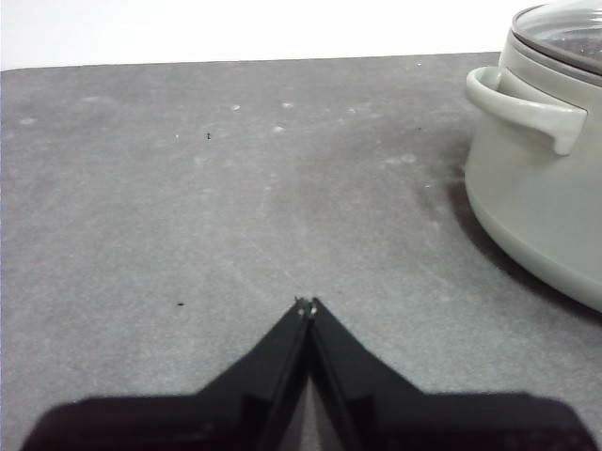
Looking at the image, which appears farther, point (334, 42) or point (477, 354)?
point (334, 42)

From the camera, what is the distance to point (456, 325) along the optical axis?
25.7 cm

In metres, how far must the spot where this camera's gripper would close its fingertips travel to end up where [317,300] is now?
0.128

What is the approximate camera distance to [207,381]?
0.224 meters

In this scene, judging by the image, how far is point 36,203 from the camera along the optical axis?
357 mm

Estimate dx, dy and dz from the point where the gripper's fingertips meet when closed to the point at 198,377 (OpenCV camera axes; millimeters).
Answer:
(-58, 53, 94)

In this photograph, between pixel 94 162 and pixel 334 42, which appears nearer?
pixel 94 162

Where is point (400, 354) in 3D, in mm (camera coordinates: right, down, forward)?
(52, 72, 239)

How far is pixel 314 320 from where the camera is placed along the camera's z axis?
11.3 cm

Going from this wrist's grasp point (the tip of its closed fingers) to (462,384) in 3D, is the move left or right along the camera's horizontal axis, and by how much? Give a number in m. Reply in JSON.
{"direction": "right", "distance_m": 0.081}

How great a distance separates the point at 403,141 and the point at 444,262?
195 mm

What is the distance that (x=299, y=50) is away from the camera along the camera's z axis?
2.315ft

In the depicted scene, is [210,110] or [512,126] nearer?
[512,126]

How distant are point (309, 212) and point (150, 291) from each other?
0.137 m

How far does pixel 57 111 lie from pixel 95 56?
20.0 centimetres

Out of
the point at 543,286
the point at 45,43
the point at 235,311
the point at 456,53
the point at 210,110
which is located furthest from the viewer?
the point at 456,53

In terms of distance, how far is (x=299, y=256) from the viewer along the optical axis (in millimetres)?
305

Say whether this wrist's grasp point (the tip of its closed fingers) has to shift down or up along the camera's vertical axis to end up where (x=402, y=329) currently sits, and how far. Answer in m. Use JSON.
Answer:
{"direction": "down", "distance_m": 0.035}

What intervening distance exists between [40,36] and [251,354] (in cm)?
74.6

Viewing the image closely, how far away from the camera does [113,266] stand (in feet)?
0.969

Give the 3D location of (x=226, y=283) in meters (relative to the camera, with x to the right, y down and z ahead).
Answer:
(-0.054, 0.038, 0.283)

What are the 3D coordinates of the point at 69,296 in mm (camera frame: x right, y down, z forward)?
(-151, 45, 272)

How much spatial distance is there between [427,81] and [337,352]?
593mm

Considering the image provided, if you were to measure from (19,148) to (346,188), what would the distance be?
1.109 ft

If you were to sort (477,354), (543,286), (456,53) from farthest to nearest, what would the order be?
(456,53) > (543,286) > (477,354)

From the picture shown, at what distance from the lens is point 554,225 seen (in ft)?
0.788

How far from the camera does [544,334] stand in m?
0.251
